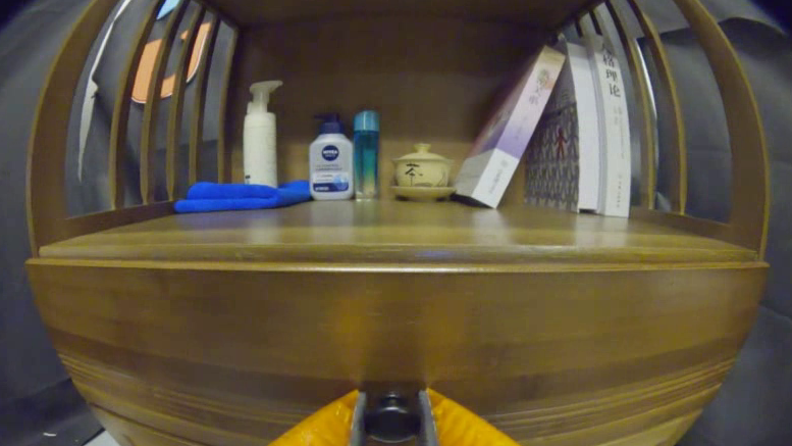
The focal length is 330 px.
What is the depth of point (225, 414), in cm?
15.8
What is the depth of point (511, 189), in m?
0.459
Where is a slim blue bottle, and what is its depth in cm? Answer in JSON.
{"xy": [366, 119], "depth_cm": 39.7}
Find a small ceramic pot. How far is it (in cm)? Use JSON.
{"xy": [420, 168], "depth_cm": 38.4}
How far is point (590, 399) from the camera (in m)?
0.154
